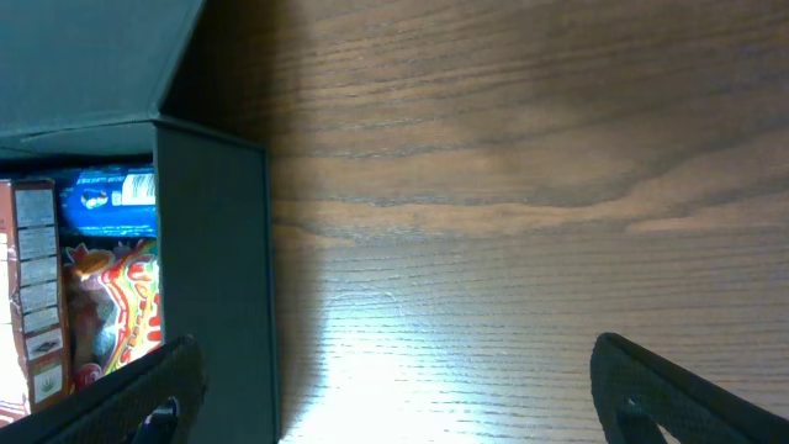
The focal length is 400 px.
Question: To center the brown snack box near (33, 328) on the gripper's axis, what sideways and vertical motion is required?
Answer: left by 192 millimeters, down by 70 millimeters

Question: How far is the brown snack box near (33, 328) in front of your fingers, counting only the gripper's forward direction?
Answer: 96 millimeters

